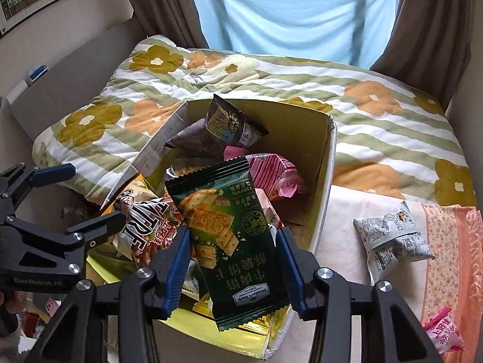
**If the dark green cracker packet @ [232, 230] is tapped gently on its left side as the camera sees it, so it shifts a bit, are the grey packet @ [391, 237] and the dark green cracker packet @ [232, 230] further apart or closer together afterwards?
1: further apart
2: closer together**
2

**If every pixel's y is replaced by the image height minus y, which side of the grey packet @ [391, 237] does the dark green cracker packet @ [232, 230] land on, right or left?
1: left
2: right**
1

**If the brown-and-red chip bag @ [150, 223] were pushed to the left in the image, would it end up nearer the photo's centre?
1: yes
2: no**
2

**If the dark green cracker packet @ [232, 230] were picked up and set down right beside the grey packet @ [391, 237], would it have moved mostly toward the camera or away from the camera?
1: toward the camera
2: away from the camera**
2

